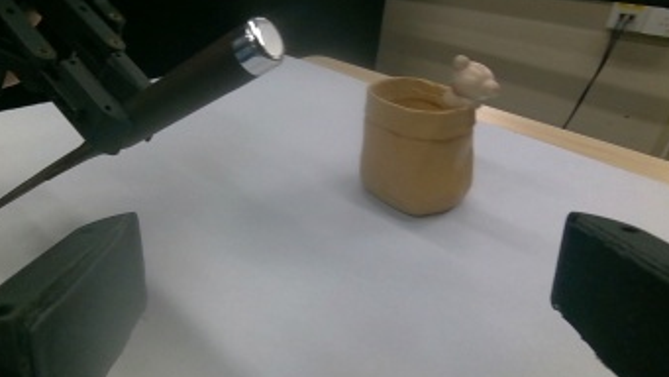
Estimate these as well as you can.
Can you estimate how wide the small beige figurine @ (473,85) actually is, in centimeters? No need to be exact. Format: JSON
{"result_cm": 3}
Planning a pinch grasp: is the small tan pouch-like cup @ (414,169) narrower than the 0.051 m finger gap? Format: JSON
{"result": false}
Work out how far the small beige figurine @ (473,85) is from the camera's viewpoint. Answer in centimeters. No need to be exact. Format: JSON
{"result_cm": 27}
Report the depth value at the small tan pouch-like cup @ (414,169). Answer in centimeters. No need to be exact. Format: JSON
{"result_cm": 29}
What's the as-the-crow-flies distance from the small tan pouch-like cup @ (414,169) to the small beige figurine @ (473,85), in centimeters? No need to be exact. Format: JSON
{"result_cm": 6}
